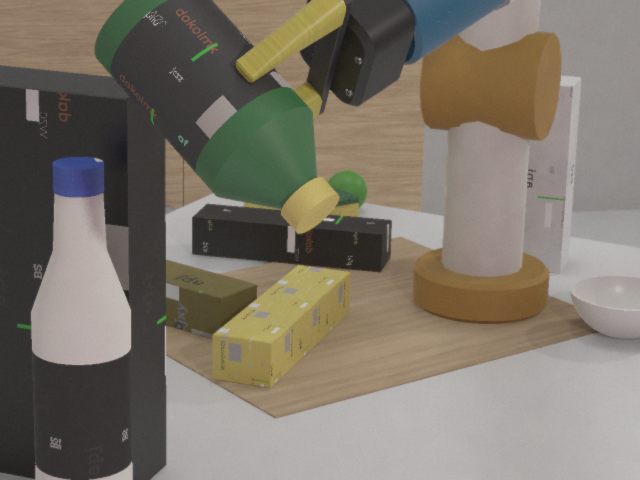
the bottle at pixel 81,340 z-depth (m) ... 1.01
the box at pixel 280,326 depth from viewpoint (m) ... 1.31
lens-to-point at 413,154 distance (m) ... 3.08
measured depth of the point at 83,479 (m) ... 1.04
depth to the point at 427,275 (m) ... 1.44
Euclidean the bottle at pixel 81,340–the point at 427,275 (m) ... 0.49
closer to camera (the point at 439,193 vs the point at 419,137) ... point at 419,137
